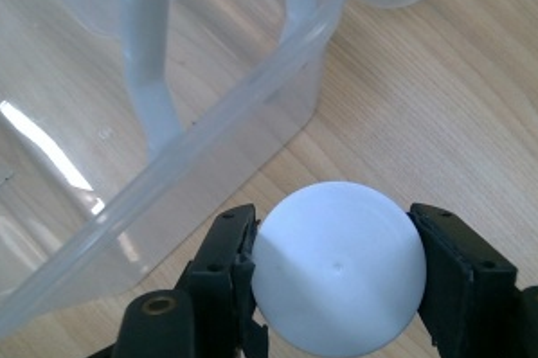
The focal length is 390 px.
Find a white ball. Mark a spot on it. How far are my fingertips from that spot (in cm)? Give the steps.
Where the fingertips would meet: pixel (330, 229), depth ≈ 11.2 cm
White ball: pixel (339, 256), depth ≈ 8.8 cm
Forward = object depth - fingertip depth = 8.8 - 11.2 = -2.4 cm
Right of the fingertips ≈ 0.0 cm
Down from the fingertips ≈ 0.5 cm
Total distance = √(forward² + right² + down²) = √((-2.4)² + 0.0² + 0.5²) = 2.5 cm
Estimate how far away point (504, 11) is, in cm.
22.7
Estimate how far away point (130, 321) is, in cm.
6.4
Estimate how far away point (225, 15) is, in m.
0.226
